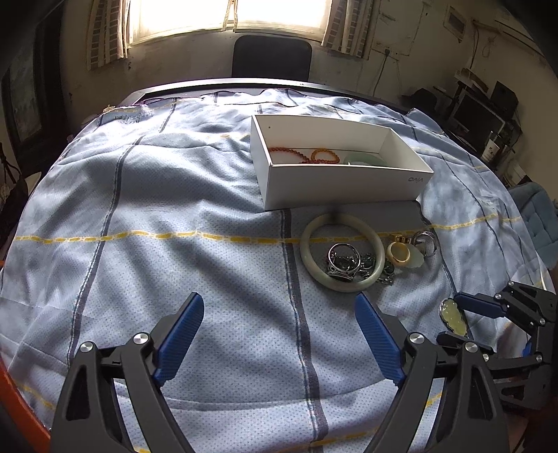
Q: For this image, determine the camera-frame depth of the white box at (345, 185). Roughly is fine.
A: roughly 17 centimetres
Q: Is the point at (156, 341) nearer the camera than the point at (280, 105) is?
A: yes
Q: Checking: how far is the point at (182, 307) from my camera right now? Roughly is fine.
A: roughly 9 centimetres
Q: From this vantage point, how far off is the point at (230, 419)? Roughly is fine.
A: roughly 8 centimetres
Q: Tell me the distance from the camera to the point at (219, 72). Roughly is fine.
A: roughly 91 centimetres
